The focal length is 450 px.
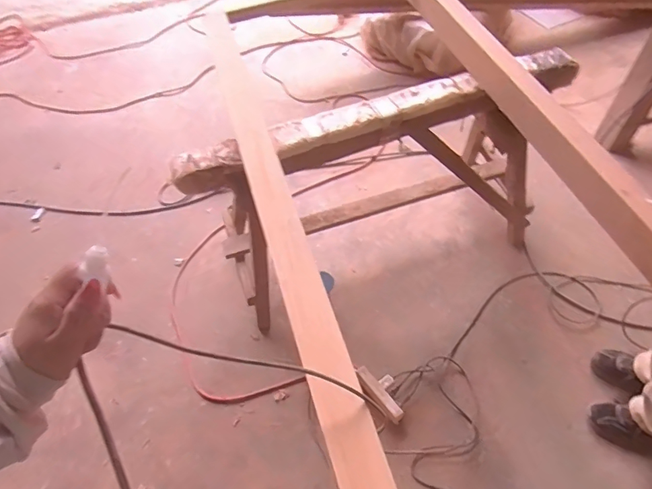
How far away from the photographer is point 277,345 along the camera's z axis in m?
1.498

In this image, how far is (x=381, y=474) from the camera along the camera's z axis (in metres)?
0.626

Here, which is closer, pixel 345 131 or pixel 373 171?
pixel 345 131

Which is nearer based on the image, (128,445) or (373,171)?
(128,445)

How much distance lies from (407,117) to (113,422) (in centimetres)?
124.1

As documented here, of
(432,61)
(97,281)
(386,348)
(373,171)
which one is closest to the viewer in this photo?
(97,281)

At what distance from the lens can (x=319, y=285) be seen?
0.799 metres

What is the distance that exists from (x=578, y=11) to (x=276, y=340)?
222.9cm

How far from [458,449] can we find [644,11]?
7.666 feet

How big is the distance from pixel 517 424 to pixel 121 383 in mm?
1239

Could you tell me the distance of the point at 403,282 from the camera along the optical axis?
5.159 ft

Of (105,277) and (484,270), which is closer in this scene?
(105,277)

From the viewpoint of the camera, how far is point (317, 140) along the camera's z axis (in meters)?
1.188

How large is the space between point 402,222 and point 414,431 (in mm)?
741

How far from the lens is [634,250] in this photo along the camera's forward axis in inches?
33.58

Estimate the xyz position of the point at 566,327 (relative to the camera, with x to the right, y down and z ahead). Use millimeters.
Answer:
(762, 264, 1413)

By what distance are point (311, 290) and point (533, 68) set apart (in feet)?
3.038

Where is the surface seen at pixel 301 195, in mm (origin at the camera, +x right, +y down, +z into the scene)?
(-105, -208, 1881)

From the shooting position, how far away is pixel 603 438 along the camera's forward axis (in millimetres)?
1223

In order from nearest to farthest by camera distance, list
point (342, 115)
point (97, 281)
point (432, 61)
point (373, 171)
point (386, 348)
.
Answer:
point (97, 281) → point (342, 115) → point (386, 348) → point (373, 171) → point (432, 61)

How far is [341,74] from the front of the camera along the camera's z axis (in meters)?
2.270

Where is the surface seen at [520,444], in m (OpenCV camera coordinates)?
(0.549, 0.566, 1.257)

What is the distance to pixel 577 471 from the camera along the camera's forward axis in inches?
46.60
